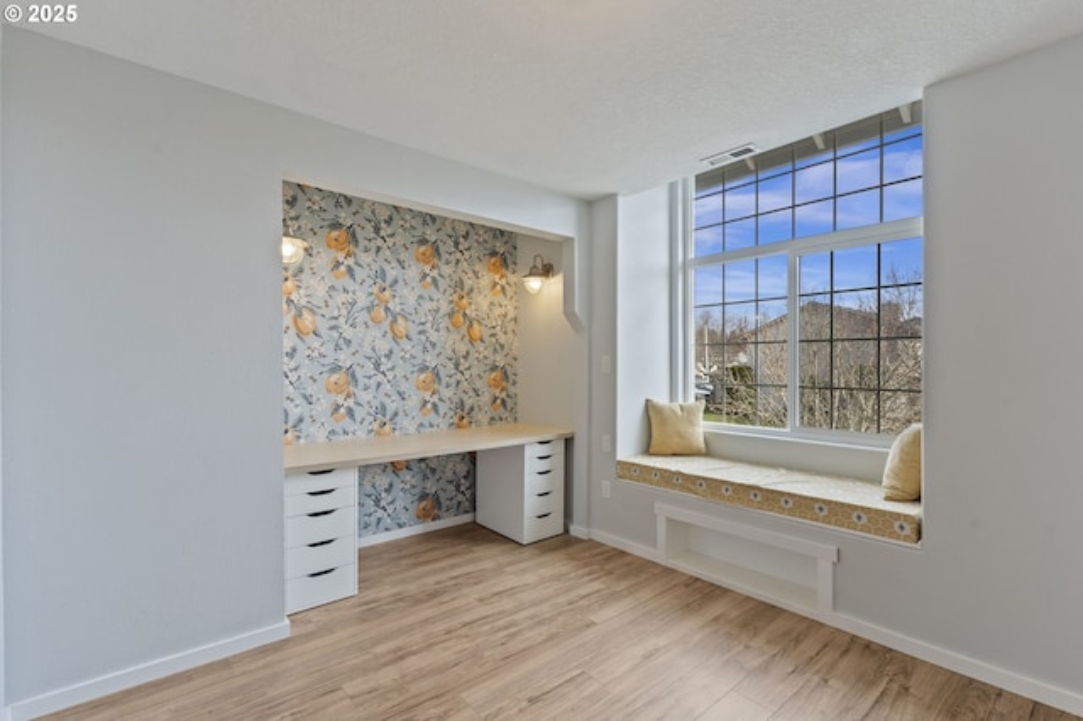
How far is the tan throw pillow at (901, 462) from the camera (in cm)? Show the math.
Edges: (912, 423), (911, 502)
Physical size ~ 38.2 cm
Size in pixels = sqrt((912 - 911)**2 + (502 - 423)**2) = 79 px
Focal length ~ 510 px
Depth = focal length * physical size / size in pixels = 510 * 38.2 / 79 = 246.6 cm
